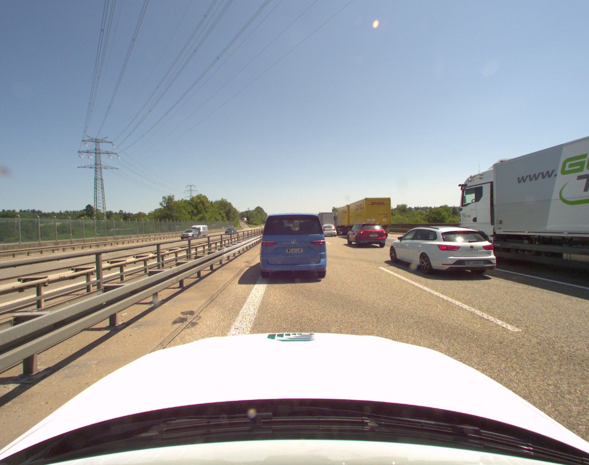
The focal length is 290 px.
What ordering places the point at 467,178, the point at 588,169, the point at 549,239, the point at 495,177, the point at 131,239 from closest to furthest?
the point at 588,169 → the point at 549,239 → the point at 495,177 → the point at 467,178 → the point at 131,239

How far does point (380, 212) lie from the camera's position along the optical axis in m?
28.7

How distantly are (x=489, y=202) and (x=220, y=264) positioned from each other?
33.8 ft

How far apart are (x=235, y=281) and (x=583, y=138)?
31.7 ft

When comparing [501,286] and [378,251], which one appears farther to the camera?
[378,251]

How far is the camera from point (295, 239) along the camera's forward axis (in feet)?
24.8

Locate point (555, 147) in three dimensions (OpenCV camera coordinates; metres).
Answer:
(7.24, -2.33, 8.13)

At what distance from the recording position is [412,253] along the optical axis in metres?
9.79

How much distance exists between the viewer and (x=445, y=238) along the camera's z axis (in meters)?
8.28

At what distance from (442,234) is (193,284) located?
23.0ft

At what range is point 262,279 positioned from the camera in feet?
26.6

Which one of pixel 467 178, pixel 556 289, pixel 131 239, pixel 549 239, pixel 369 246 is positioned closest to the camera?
pixel 556 289

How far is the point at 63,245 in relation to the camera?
98.0 ft

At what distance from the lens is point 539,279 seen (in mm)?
7866

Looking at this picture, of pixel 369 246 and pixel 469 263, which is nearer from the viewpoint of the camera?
pixel 469 263

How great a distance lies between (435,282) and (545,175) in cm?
471

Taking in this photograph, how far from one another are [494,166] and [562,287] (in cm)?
530

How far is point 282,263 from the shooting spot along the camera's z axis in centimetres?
777

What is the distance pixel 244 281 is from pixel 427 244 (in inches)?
219

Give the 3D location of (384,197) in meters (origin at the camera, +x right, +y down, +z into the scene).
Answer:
(8.81, -3.44, 28.56)

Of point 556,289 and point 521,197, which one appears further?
point 521,197

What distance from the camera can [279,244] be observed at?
780 centimetres

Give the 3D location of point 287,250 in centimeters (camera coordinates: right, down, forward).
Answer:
(-19, 48, 776)
